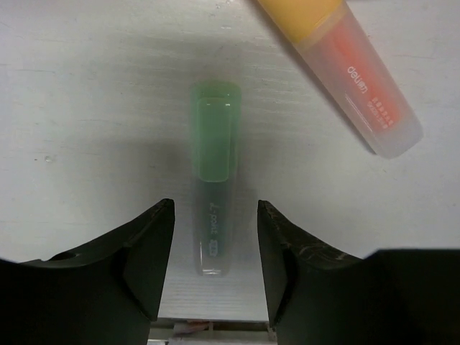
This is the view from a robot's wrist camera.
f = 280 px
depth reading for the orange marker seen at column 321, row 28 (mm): 106
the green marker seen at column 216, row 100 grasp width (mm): 21
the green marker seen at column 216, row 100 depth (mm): 121
